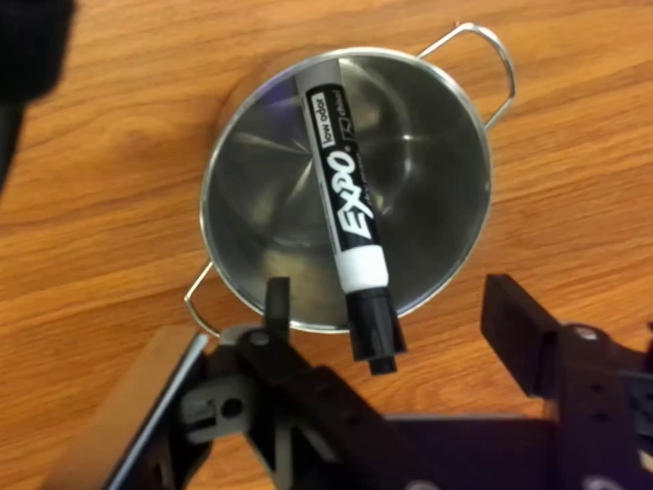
### Estimate the distance between the camera and the marker near [349, 203]. I need it in centimeters. Round it.
16 cm

### How far is pixel [460, 149] from where the picture was taken (centimeters)? Round it.
17 cm

### Distance from camera to pixel [254, 226] minus distance to pixel [600, 393]: what is it (centimeters)? Round it.
13 cm

### I'd like to know the distance between pixel [172, 346] and the marker near [349, 203]. I need it in centimeters. Round it.
7 cm

### Depth to pixel [172, 346], please. I need it in centimeters. Round it.
12 cm

### Identify whichever of pixel [521, 258] and pixel [151, 38] lies farther from the camera.
Pixel [521, 258]

